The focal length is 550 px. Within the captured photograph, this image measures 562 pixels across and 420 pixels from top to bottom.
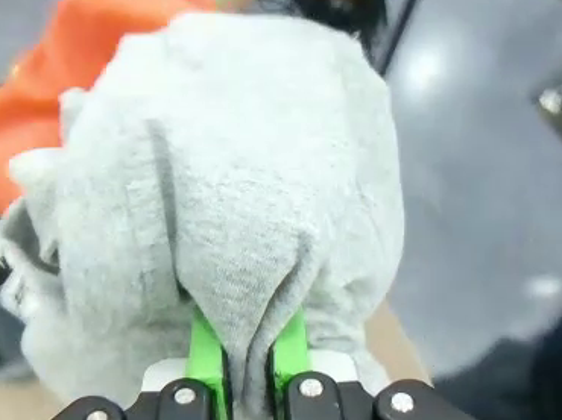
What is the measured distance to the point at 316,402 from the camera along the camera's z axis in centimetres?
9.8

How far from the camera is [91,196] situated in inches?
4.60

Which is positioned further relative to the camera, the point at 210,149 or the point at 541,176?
the point at 541,176

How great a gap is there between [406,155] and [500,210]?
1.197 feet

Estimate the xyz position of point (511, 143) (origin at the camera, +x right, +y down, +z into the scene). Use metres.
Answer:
(0.818, -0.232, 1.842)

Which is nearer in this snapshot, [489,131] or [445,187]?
[445,187]

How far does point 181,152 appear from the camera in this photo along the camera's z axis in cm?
11.4

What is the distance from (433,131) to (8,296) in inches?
62.62

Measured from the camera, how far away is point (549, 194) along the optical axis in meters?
1.786

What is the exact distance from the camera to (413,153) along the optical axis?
5.644 ft

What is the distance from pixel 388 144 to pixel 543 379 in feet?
1.976

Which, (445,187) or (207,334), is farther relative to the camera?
(445,187)

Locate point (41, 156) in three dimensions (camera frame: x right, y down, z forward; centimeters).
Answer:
(-5.8, -1.2, 12.5)

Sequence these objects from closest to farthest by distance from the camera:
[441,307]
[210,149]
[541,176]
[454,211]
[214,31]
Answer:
[210,149] < [214,31] < [441,307] < [454,211] < [541,176]

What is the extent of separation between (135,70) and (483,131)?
6.144ft

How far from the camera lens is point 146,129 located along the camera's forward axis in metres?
0.116

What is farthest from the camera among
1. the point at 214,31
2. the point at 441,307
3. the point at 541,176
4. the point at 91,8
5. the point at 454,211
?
the point at 541,176

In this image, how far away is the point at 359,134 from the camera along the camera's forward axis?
148 mm

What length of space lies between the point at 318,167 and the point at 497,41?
2219 mm

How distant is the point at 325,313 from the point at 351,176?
0.115 ft

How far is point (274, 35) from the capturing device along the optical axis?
0.145 meters

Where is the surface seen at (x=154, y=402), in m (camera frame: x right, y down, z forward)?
(-0.025, 0.038, 0.102)

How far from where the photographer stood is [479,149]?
1.794 meters
